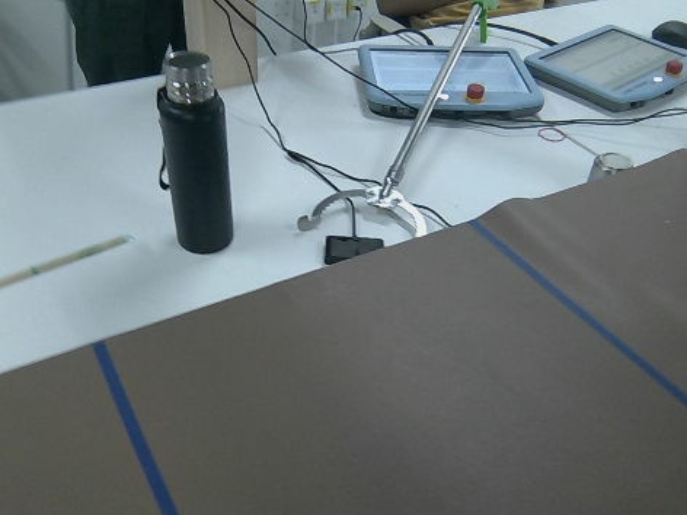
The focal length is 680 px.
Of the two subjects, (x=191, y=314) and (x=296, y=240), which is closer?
(x=191, y=314)

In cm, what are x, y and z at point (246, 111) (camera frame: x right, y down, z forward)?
(-15.6, -23.6, 110.0)

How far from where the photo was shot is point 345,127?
3.540ft

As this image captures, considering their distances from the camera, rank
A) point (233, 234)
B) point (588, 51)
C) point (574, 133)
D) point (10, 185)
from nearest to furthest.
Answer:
1. point (233, 234)
2. point (10, 185)
3. point (574, 133)
4. point (588, 51)

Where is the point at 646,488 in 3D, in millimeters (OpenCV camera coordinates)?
(218, 166, 483)

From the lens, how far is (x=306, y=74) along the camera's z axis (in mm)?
1215

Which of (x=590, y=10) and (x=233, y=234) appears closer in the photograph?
(x=233, y=234)

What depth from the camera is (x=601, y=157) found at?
95.6 centimetres

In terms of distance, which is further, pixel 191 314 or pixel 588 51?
pixel 588 51

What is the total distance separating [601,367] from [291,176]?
1.719 ft

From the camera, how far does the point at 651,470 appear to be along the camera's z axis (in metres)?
0.495

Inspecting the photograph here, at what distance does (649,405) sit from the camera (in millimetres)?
545

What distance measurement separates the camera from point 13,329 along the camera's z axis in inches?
27.64

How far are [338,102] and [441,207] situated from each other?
1.071 ft

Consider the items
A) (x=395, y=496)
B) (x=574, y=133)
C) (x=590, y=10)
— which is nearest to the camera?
(x=395, y=496)

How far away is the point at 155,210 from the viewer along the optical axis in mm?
878

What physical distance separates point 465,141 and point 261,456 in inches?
27.75

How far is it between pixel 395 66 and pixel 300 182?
15.25 inches

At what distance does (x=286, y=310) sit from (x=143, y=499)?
0.212 m

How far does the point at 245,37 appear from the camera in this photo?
3.660 feet

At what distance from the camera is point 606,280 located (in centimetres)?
66.5

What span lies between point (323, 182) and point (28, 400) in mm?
536

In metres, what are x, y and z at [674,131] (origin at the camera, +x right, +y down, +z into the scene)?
(0.538, -0.204, 1.123)
